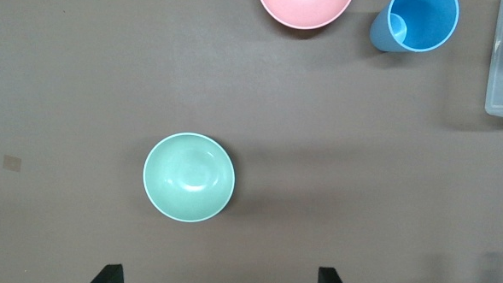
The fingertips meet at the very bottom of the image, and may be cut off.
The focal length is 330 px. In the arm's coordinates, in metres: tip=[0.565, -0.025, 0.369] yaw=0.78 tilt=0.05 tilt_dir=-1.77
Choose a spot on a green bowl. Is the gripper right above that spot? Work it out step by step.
Green bowl: at (189, 178)
Spot straight below the gripper: (245, 157)
Gap right in the image ≈ -0.091 m
Gap up in the image ≈ -0.032 m
Image right, in the arm's axes = (cos(yaw), sin(yaw)) = (cos(0.78), sin(0.78)) = (0.711, 0.703)
Image up, in the arm's axes = (-sin(yaw), cos(yaw)) = (-0.703, 0.711)
Move = gap right * image right + gap up * image up = -0.091 * (0.711, 0.703) + (-0.032) * (-0.703, 0.711) = (-0.042, -0.087) m
Goal = tip + move = (0.565, -0.025) + (-0.042, -0.087) = (0.523, -0.112) m
Length of the move = sqrt((-0.042)^2 + (-0.087)^2) = 0.097 m
Lined up (within 0.02 m)? 0.097 >= 0.02, so no
